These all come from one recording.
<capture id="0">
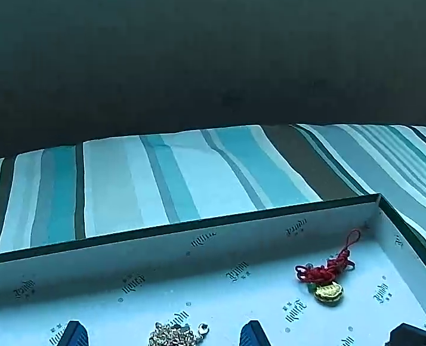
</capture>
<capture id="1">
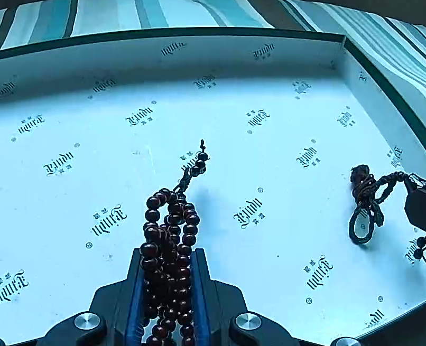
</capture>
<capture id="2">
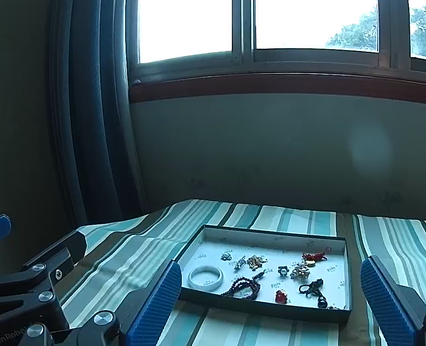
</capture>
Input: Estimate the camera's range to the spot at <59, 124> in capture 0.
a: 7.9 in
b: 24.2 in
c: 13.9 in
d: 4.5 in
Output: b
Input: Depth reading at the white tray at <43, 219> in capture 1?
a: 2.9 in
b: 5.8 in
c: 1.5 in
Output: b
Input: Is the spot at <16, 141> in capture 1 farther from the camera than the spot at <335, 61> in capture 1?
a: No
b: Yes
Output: a
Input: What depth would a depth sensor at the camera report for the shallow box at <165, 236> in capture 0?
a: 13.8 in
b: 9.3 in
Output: b
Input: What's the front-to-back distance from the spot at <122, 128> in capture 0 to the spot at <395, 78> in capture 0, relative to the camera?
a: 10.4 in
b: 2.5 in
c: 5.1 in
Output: c
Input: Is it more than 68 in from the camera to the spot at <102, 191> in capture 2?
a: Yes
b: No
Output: b
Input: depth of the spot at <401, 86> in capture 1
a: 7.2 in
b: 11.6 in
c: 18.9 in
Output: b
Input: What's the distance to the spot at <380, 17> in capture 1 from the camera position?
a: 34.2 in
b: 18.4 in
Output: b
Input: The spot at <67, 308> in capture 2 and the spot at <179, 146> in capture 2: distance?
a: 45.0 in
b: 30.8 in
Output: b
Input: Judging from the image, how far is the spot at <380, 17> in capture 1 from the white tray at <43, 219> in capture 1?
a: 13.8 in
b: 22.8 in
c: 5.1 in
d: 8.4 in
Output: b
